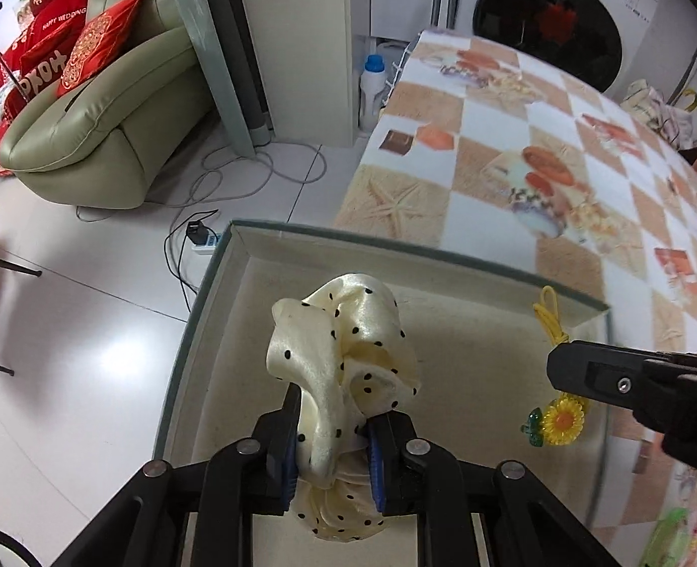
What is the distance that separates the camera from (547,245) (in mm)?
181

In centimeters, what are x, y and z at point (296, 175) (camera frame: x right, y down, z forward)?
(-16.0, -33.9, 92.0)

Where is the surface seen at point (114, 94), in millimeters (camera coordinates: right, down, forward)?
(-468, -403, 411)

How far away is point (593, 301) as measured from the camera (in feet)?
0.429

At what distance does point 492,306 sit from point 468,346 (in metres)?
0.028

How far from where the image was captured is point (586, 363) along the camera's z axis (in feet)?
0.284

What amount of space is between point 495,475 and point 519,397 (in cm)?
9.4

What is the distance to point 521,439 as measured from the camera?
131 millimetres

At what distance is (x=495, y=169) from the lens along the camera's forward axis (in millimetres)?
206

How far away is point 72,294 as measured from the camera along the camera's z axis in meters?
0.777

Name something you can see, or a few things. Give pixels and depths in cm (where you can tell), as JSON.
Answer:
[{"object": "sunflower charm", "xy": [562, 419], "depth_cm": 8.8}, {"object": "pale green sofa", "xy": [107, 114], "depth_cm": 42.1}, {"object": "cream satin scrunchie", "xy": [341, 361], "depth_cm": 8.6}, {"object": "yellow hair tie", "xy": [551, 324]}, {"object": "washing machine", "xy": [550, 18]}, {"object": "shallow open box", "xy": [213, 326], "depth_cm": 13.0}]

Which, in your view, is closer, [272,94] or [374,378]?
[374,378]

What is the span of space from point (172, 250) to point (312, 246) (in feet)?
2.749

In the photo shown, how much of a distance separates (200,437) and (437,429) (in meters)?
0.116

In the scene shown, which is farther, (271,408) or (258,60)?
(258,60)

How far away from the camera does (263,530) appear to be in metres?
0.112

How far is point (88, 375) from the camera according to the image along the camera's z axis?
0.676m
